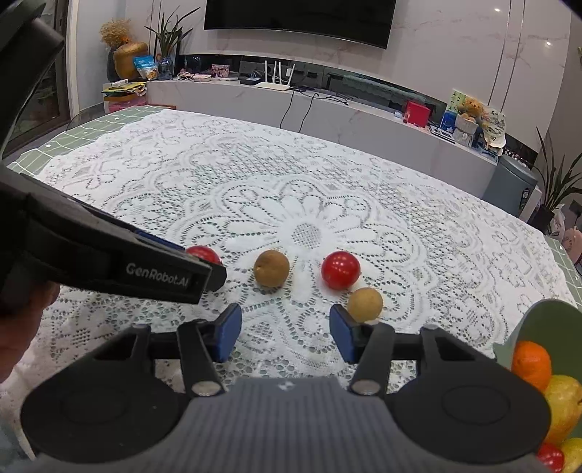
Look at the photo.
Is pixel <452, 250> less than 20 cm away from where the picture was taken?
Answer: No.
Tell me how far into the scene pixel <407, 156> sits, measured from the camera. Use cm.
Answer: 134.0 cm.
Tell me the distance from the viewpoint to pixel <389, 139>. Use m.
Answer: 1.329 m.
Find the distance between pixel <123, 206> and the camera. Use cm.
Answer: 25.9 cm.
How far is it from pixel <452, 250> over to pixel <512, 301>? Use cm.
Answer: 10.0 cm.
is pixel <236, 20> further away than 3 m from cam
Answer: No.
